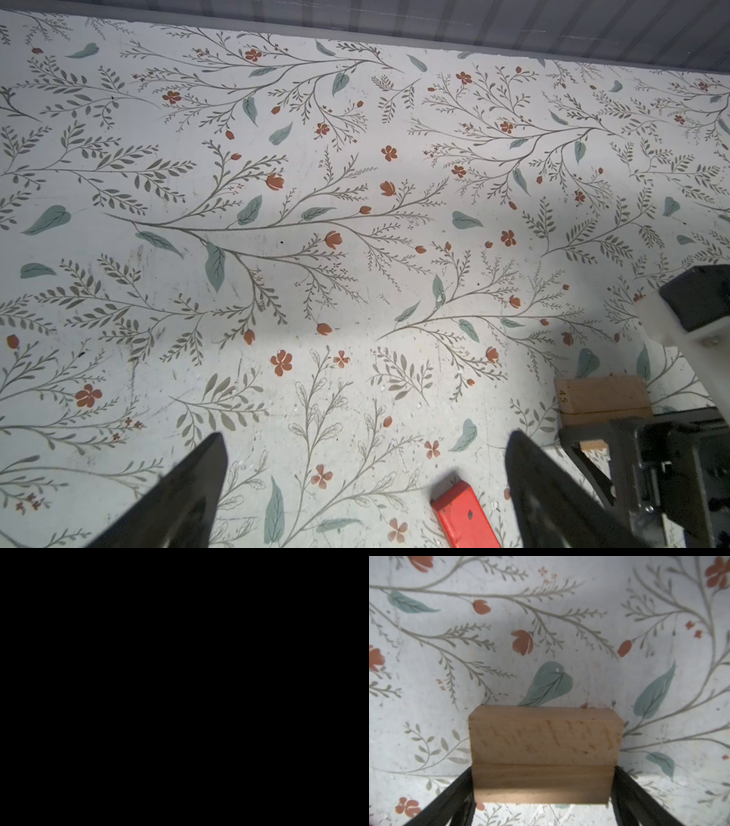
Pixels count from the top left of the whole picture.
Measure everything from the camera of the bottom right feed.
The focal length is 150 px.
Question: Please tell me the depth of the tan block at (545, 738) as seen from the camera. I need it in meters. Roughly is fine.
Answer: Roughly 0.07 meters.

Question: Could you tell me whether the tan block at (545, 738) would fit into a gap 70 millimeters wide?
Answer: Yes.

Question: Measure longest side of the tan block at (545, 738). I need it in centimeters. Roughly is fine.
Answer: Approximately 7 centimeters.

